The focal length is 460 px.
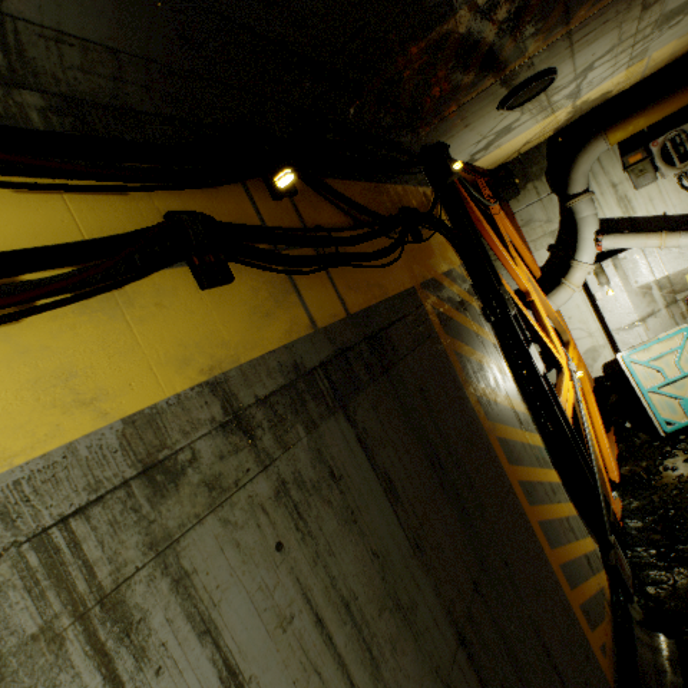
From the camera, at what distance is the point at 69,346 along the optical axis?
1668 mm

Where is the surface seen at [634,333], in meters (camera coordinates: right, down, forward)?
(6.66, -0.25, 10.14)

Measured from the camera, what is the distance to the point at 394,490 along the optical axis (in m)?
2.86

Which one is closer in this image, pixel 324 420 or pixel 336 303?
pixel 324 420

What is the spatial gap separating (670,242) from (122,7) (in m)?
10.6

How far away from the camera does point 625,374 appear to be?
32.9ft

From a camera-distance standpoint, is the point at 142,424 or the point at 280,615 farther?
the point at 280,615

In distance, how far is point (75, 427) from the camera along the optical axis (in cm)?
159

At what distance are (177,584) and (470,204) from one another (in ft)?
24.3

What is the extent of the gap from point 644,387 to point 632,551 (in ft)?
13.5

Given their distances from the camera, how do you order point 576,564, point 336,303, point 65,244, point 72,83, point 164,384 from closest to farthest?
point 65,244 → point 164,384 → point 72,83 → point 336,303 → point 576,564

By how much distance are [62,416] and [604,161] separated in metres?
11.6

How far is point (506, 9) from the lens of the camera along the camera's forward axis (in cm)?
382

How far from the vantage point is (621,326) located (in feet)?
33.6

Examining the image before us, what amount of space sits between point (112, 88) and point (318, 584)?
253cm

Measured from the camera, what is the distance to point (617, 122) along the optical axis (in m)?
9.05

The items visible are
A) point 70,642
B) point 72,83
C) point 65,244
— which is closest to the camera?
point 70,642

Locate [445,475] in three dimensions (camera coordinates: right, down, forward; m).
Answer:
(0.76, 0.98, 3.43)

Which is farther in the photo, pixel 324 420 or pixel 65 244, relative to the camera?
pixel 324 420

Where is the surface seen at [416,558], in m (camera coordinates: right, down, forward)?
(0.44, 1.28, 2.78)

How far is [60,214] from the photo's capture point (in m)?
1.82

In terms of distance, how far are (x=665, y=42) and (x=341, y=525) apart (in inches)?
361

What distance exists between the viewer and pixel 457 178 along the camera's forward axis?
7465 millimetres
